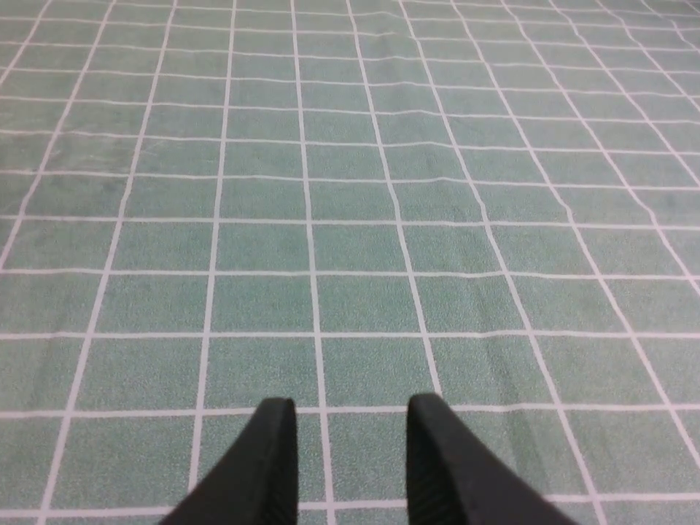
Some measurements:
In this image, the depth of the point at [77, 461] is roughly 9.1 in.
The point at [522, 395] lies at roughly 10.8 in from the camera.
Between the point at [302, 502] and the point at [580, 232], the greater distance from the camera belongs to the point at [580, 232].
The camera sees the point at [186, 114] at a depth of 16.5 in.
